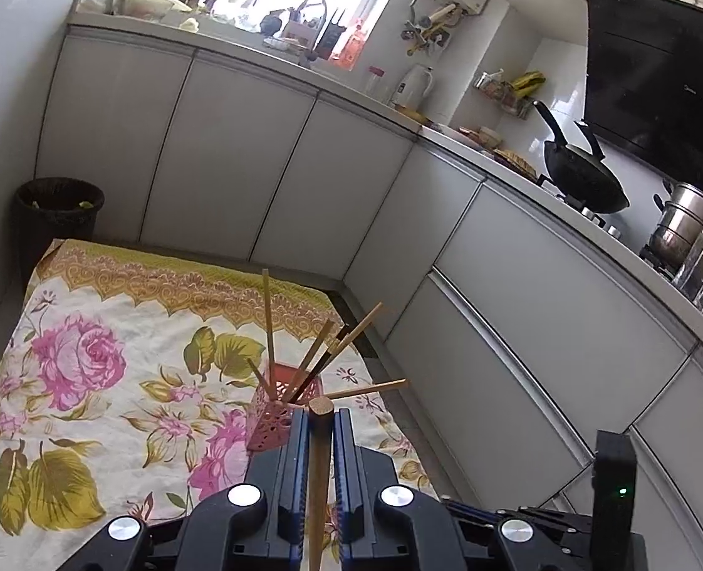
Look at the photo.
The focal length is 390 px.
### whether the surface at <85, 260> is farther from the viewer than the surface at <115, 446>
Yes

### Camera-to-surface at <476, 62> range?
About 1.469 meters

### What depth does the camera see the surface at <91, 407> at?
About 0.375 meters

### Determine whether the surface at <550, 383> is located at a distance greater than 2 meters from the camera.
No

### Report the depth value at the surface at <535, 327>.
About 0.839 meters

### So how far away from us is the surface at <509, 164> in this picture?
About 1.343 meters

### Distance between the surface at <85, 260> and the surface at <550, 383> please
About 0.986 meters

